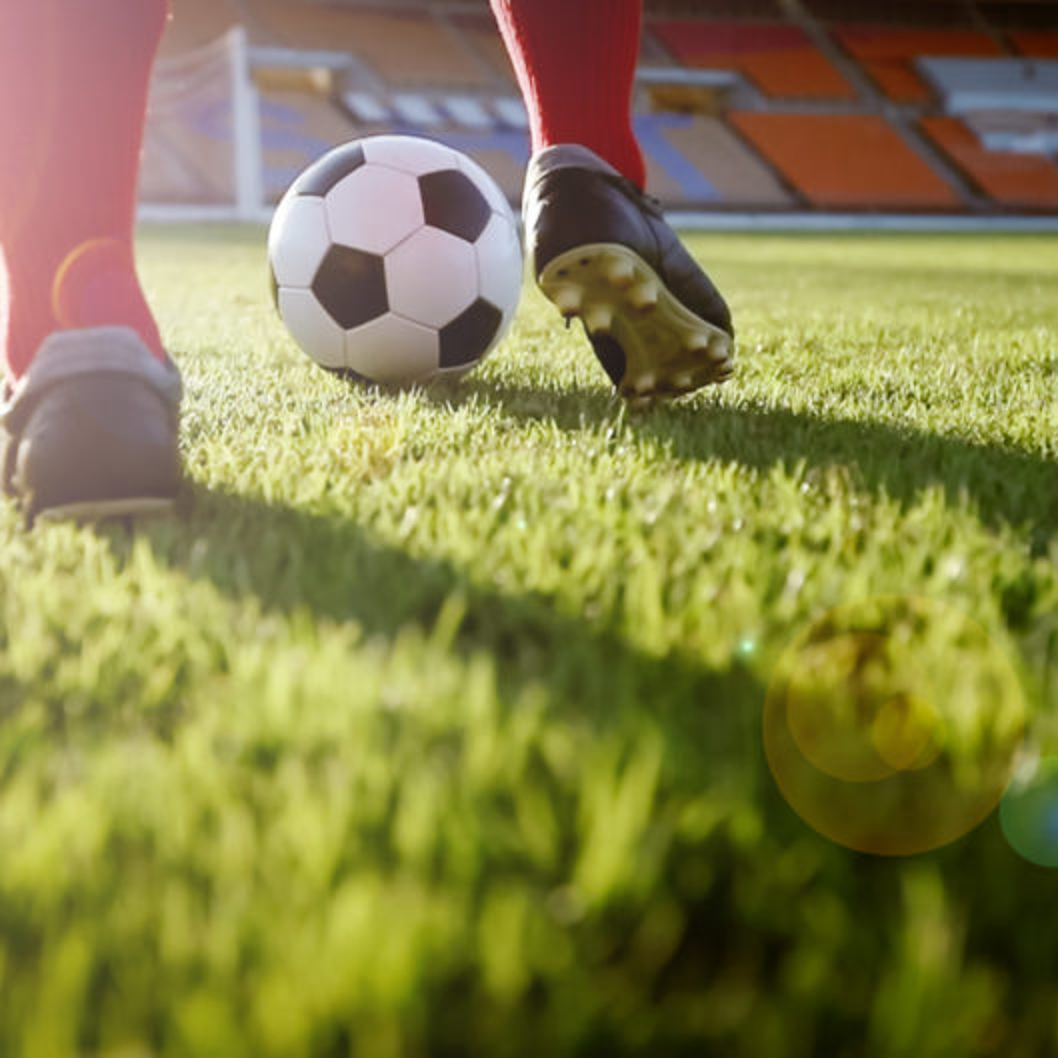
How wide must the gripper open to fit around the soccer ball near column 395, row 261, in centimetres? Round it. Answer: around 22 centimetres
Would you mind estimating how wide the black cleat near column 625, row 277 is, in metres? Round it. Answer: around 0.10 metres
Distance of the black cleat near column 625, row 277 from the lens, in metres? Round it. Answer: around 1.30 metres
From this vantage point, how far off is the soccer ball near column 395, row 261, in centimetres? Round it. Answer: around 163 centimetres
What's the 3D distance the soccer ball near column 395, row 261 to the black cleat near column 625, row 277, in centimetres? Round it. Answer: around 38 centimetres
